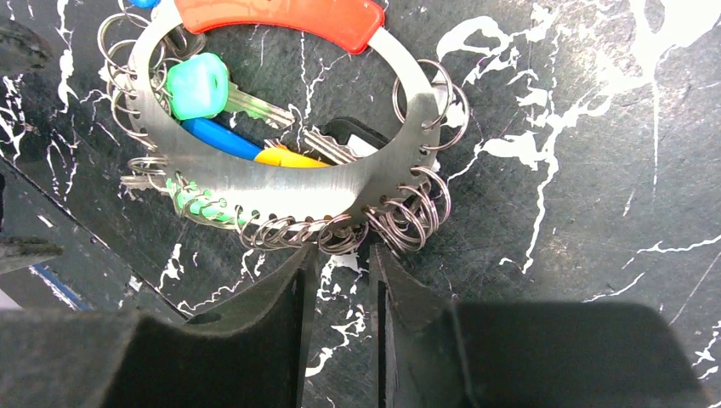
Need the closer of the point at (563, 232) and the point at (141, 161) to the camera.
point at (563, 232)

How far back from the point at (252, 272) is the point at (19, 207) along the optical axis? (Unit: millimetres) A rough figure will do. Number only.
59

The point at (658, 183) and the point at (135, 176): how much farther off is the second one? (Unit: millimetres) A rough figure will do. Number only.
76

